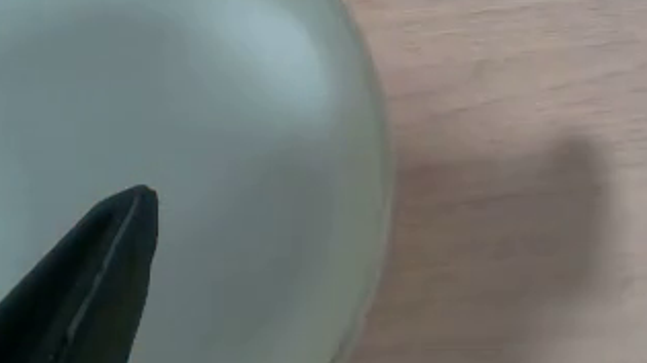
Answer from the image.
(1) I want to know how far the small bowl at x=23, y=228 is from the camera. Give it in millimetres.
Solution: 172mm
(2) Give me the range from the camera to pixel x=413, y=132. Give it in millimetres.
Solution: 169mm
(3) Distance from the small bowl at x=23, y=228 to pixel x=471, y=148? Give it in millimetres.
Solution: 112mm
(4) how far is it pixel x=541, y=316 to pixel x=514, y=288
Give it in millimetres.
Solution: 9mm
